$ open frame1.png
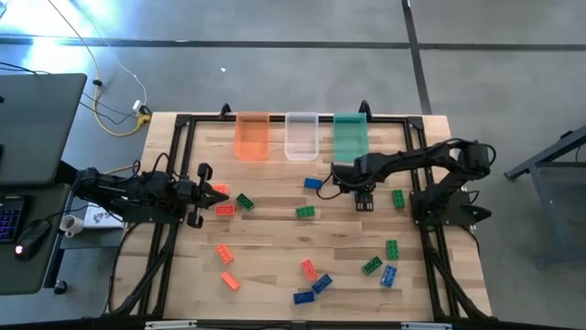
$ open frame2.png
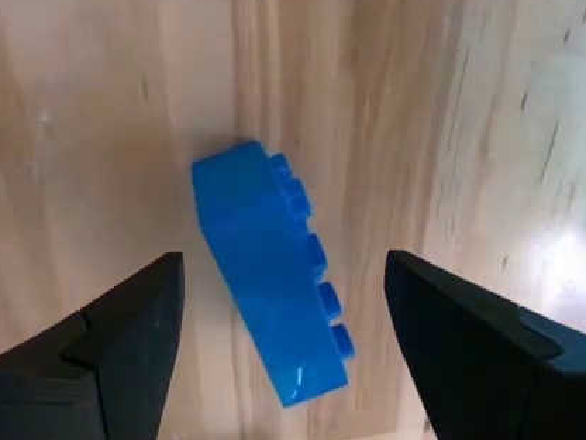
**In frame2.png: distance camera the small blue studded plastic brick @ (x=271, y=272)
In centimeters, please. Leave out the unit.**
10.3

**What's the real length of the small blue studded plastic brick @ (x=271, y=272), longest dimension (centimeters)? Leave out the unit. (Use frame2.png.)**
6.7

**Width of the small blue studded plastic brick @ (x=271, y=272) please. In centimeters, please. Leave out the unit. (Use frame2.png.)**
2.4

